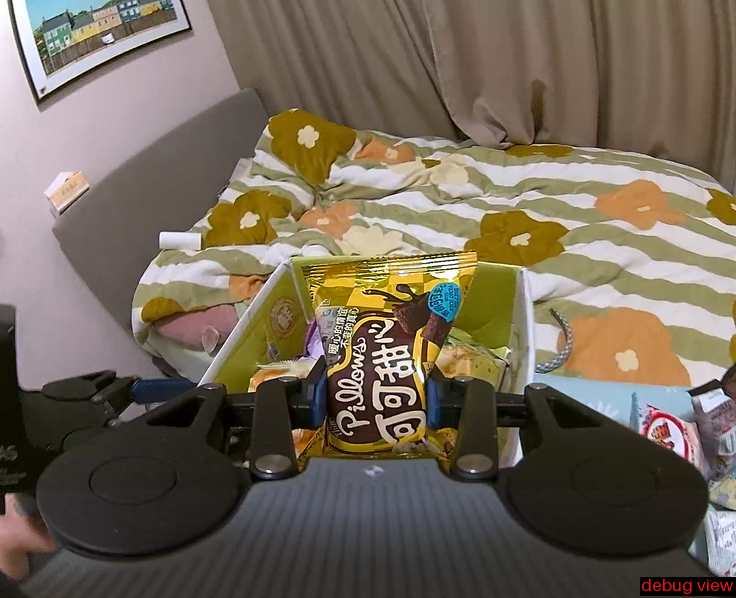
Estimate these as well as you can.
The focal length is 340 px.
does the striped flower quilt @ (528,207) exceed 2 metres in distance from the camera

no

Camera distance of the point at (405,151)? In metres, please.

1.129

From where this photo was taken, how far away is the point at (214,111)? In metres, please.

1.163

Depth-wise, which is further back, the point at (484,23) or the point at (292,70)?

point at (292,70)

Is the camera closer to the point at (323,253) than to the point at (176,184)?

yes

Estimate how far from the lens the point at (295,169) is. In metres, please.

1.102

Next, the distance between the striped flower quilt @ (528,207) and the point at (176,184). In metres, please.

1.140

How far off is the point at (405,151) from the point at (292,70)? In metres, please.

0.665

